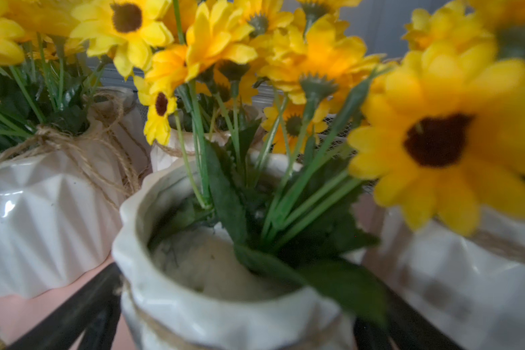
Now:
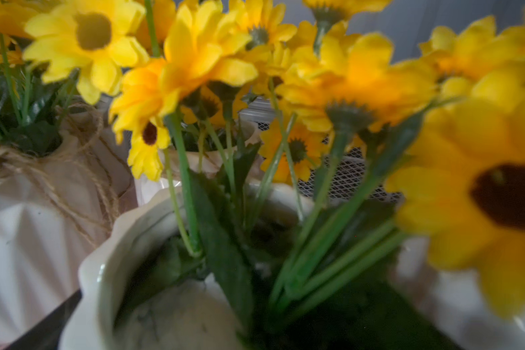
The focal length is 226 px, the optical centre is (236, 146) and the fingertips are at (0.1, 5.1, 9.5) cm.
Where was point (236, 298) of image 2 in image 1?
[236, 231]
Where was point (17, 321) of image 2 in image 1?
[61, 270]
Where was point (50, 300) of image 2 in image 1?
[85, 255]
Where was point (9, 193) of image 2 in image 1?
[51, 165]
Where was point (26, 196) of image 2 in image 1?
[64, 168]
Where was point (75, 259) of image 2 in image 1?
[103, 222]
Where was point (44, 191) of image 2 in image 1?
[77, 164]
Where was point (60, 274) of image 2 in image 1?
[92, 235]
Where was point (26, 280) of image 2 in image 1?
[66, 236]
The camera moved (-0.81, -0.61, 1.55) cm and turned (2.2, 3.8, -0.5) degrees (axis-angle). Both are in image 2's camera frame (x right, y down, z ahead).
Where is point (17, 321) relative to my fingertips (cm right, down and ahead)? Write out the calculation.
In image 1: (61, 270)
Lens distortion: small
Corrected for the turn = (61, 270) rotated by (-2.2, -3.8, 0.5) degrees = (30, 287)
Shift in y = 287 - 321 = -34 px
Pixels from centre = 287 - 146 = 141 px
Depth = (focal length × move down - pixels from centre × move ahead) / shift = (226 × (-0.61) - 141 × 1.55) / (-34) = (-137.86 - 218.55) / (-34) = -356.41 / (-34) = 10.5 cm
Right of the camera ≈ -10.2 cm
Down from the camera ≈ 7.6 cm
Offset = (right, down, depth) - fingertips = (-10.2, 7.6, 10.5) - (0.1, 5.1, 9.5) = (-10.3, 2.5, 1.0) cm
Would closing now pinch that exact spot? no
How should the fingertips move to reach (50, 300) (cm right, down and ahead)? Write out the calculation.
In image 1: (85, 255)
Lens distortion: small
Corrected for the turn = (85, 255) rotated by (-2.2, -3.8, 0.5) degrees = (58, 270)
Shift in y = 270 - 300 = -30 px
Pixels from centre = 270 - 146 = 124 px
Depth = (focal length × move down - pixels from centre × move ahead) / shift = (226 × (-0.61) - 124 × 1.55) / (-30) = (-137.86 - 192.2) / (-30) = -330.06 / (-30) = 11.0 cm
Right of the camera ≈ -9.1 cm
Down from the camera ≈ 7.0 cm
Offset = (right, down, depth) - fingertips = (-9.1, 7.0, 11.0) - (0.1, 5.1, 9.5) = (-9.2, 1.9, 1.5) cm
Would closing now pinch that exact spot? no
